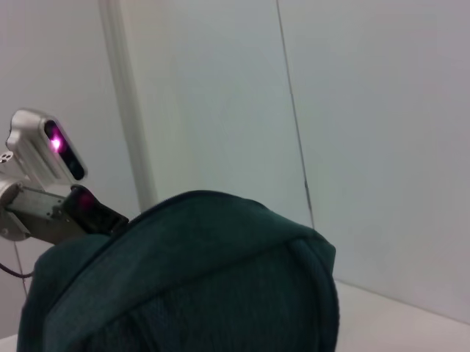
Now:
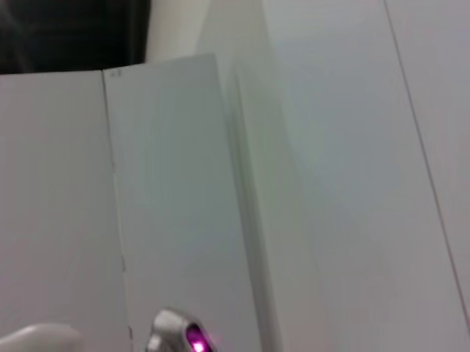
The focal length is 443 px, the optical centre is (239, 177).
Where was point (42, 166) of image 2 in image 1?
out of view
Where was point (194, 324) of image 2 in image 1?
[52, 122]
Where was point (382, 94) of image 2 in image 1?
out of view
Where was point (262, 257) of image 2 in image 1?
[134, 109]
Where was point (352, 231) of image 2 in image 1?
[213, 68]
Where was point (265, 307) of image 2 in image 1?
[138, 157]
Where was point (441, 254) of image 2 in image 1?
[280, 77]
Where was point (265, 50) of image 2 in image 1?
out of view
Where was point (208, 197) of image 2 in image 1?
[73, 45]
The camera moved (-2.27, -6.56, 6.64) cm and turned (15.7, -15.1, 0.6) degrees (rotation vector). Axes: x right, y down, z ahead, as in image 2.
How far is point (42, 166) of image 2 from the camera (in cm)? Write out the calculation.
Same point in image 1: out of view, so can't triangulate
Depth by eye ≈ 141.3 cm
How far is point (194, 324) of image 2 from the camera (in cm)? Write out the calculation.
Same point in image 1: (52, 122)
Lens distortion: small
With the camera's turn undone = (52, 122) rotated by (-15.7, 15.1, -0.6) degrees = (179, 246)
Parallax in y = 246 - 324 = -78 px
Pixels from centre = 246 - 177 = 69 px
Depth = (focal length · move down - pixels from centre · move ahead) / parallax = (443 · (-6.56) - 69 · 6.64) / (-78) = (-2906.08 - 458.16) / (-78) = -3364.24 / (-78) = 43.1 cm
